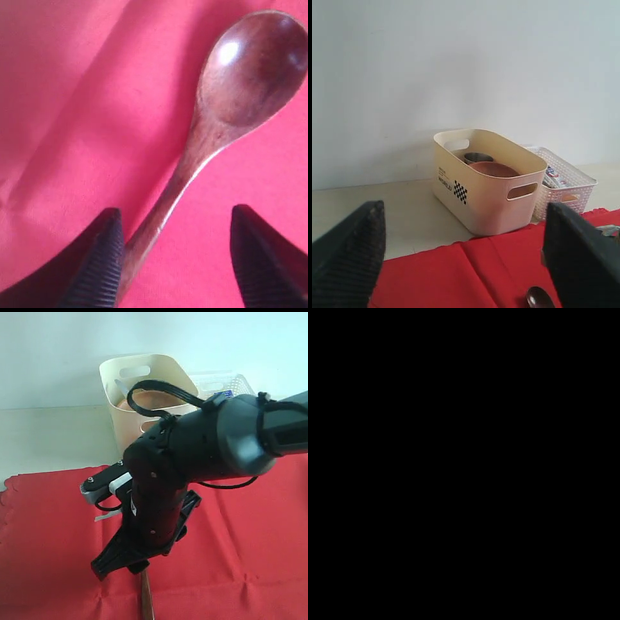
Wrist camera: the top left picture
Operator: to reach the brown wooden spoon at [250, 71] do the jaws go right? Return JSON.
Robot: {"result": true}
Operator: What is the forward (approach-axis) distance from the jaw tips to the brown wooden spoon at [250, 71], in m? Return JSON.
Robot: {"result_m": 0.039}
